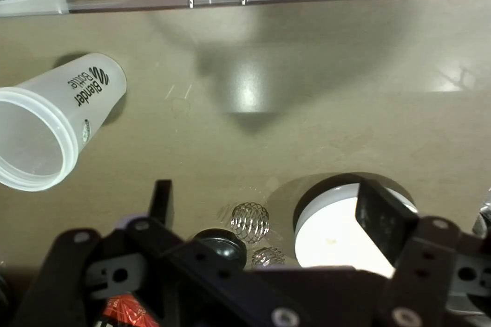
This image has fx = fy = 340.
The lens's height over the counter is 0.412 m.
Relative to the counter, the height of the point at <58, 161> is 0.158 m.
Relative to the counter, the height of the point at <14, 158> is 0.160 m.
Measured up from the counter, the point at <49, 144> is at 0.146 m.
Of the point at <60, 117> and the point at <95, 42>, the point at <95, 42> is lower.
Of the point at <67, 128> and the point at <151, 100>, the point at <67, 128> is higher.
